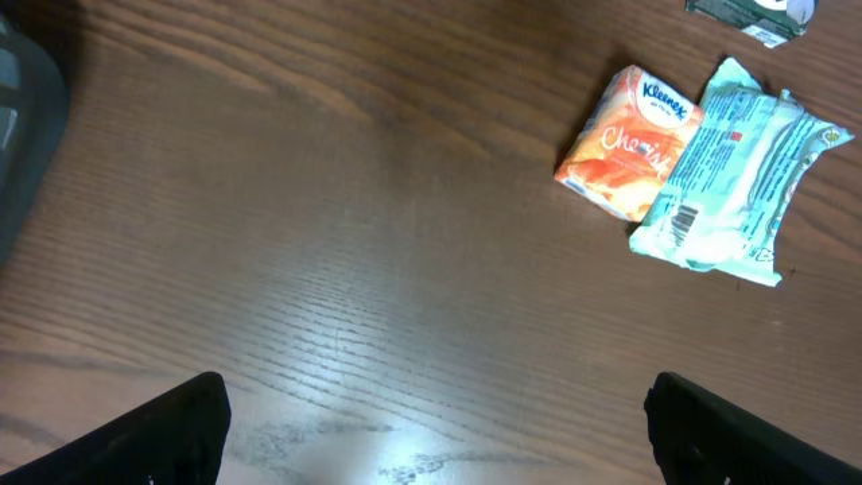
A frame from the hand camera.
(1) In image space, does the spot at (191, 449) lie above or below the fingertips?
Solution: below
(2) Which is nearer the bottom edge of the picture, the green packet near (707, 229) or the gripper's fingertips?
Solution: the gripper's fingertips
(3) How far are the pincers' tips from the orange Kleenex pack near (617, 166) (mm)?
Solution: 196 mm
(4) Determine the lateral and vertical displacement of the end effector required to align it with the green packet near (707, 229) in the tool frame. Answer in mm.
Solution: right 157 mm, then down 30 mm
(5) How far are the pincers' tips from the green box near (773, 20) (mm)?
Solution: 296 mm
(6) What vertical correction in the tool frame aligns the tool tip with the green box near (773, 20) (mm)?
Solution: up 78 mm
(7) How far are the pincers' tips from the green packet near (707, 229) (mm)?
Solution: 224 mm
